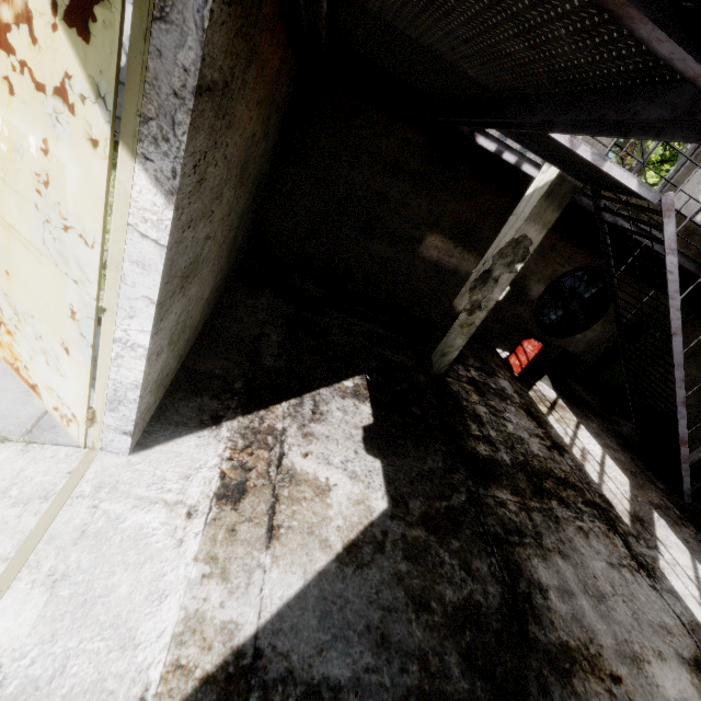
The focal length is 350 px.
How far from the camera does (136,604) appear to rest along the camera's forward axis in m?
2.42

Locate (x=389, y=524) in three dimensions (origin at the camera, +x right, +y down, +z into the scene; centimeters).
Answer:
(43, 190, 384)

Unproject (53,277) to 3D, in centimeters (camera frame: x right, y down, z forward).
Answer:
(-212, -52, 250)

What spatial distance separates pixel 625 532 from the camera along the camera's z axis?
18.6 feet

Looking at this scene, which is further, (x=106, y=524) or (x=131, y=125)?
(x=106, y=524)

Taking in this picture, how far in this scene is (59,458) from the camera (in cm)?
298

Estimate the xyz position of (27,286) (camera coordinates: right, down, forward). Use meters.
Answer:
(-2.50, -0.50, 2.72)

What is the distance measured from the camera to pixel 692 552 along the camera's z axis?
19.9ft

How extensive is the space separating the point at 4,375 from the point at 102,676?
3.23m

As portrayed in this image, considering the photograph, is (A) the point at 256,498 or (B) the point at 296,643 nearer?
(B) the point at 296,643

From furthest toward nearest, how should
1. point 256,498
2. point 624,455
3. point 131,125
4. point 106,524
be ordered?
point 624,455 > point 256,498 > point 106,524 > point 131,125

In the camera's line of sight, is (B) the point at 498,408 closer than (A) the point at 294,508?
No

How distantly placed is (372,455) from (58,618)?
3.21 m

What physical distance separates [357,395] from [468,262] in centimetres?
540

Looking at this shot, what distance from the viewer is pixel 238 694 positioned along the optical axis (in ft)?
7.49

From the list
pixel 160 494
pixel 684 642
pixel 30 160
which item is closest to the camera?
pixel 30 160

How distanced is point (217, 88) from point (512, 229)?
4987 mm

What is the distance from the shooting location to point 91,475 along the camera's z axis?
294cm

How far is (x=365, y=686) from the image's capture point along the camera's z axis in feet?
8.56

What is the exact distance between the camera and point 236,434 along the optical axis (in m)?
3.91

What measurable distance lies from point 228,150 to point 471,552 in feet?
15.7

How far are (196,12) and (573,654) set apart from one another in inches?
230

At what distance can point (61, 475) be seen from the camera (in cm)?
286
